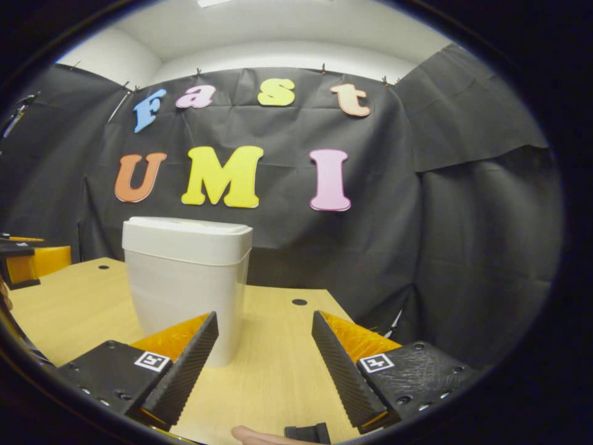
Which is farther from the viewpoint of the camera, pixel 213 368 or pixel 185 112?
pixel 185 112

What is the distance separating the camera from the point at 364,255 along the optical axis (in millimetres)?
814

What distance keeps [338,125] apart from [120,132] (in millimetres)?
1260

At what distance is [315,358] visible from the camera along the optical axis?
0.321 m

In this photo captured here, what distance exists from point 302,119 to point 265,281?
2.857 ft

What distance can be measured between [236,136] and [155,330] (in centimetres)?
88.8

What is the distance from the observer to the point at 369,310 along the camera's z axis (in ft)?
2.593

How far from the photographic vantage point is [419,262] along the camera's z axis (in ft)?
2.437

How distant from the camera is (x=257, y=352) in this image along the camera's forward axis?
1.075ft

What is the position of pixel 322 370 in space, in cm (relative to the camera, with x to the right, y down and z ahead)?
(6.5, 32.4, 27.9)

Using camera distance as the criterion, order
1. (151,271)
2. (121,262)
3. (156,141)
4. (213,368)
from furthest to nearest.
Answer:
(156,141), (121,262), (213,368), (151,271)

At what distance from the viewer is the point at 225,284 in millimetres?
237

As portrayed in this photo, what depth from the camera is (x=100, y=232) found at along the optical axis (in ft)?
2.206

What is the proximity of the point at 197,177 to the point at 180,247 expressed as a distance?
685mm

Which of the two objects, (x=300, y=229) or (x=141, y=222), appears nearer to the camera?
(x=141, y=222)

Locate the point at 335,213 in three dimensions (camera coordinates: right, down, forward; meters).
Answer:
(0.160, -0.042, 0.803)

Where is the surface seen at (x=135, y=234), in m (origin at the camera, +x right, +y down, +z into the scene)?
(-0.227, 0.017, 0.212)

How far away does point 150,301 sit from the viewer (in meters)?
0.219

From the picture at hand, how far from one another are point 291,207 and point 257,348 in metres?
0.597

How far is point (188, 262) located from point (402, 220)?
2.763 ft

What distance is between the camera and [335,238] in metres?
0.810

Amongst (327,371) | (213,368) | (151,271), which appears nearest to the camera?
(151,271)

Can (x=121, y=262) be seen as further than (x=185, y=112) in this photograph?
No
